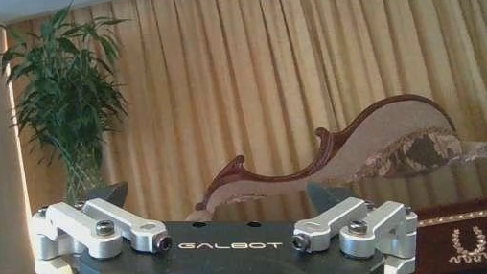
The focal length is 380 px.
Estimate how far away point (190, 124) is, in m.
3.079
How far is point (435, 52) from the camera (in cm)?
293.5
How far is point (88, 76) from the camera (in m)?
2.446
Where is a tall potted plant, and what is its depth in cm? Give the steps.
Position in the image: (70, 102)
Edge pixels: (16, 119), (119, 91)
Span in pixels = sqrt((119 - 16)^2 + (119 - 91)^2) = 107 px
Real span ≈ 67.7 cm
Depth = focal length * real span / span in pixels = 380 * 67.7 / 107 = 240.4 cm
